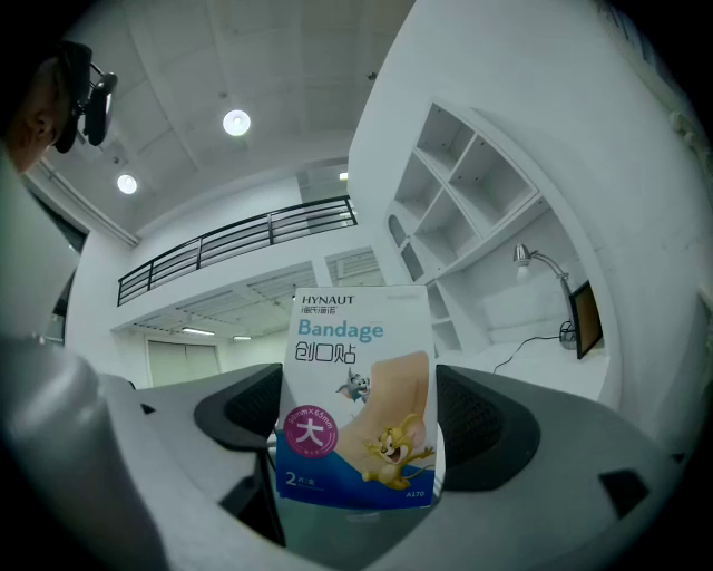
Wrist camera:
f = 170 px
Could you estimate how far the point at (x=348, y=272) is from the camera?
approximately 356 cm

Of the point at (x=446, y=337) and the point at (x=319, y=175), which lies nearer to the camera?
the point at (x=446, y=337)

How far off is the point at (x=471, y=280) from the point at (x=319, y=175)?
approximately 475 cm

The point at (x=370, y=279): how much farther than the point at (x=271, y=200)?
approximately 154 cm

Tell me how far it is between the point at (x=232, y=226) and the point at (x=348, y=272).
approximately 249 cm

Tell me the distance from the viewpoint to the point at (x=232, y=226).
approximately 265 cm

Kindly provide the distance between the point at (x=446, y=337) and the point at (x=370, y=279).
approximately 364 cm

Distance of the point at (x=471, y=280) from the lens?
approximately 91 cm

